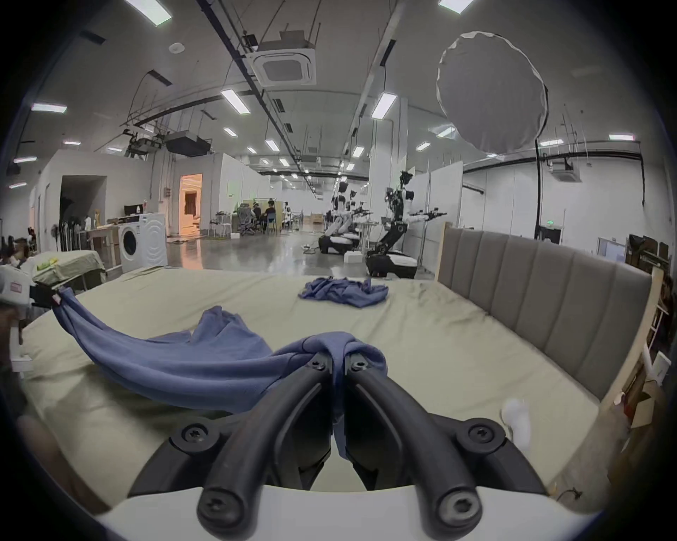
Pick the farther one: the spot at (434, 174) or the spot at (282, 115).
spot at (282, 115)
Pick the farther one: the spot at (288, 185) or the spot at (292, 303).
spot at (288, 185)
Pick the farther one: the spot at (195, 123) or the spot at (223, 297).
spot at (195, 123)
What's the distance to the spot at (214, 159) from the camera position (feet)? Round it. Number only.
19
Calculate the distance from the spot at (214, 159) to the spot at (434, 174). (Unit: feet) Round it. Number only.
24
